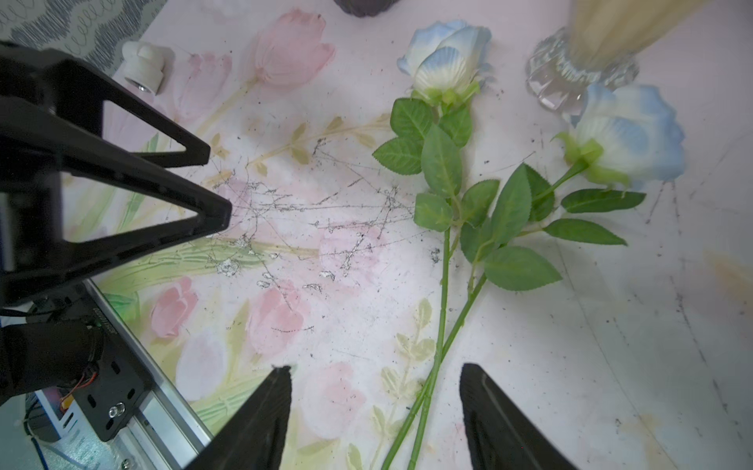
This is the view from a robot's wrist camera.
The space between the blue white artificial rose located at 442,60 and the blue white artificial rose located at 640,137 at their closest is 8.2 cm.
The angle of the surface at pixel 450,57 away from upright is 51°.
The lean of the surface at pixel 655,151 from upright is 50°.
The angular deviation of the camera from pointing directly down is 15°.
